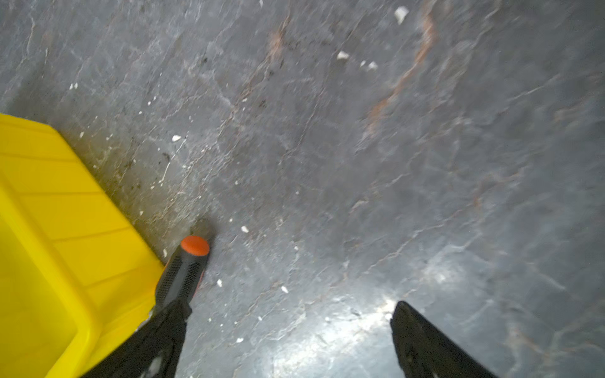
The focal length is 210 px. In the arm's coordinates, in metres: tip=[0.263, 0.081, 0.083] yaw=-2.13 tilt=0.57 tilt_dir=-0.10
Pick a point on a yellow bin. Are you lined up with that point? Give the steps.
Yellow bin: at (80, 269)
Going straight down, the gripper lands at: (314, 260)
Error right in the image ≈ -0.144 m
Error up in the image ≈ 0.002 m
Image right, in the arm's axes = (cos(yaw), sin(yaw)) = (cos(-2.13), sin(-2.13)) = (-0.531, -0.848)
Image up, in the arm's axes = (-sin(yaw), cos(yaw)) = (0.848, -0.531)
Move = error right × image right + error up × image up = -0.144 × (-0.531, -0.848) + 0.002 × (0.848, -0.531) = (0.078, 0.121) m
Goal = tip + move = (0.263, 0.081) + (0.078, 0.121) = (0.341, 0.202) m
Length of the move = √(0.078² + 0.121²) = 0.144 m
Lined up (within 0.02 m)? 0.144 ≥ 0.02, so no
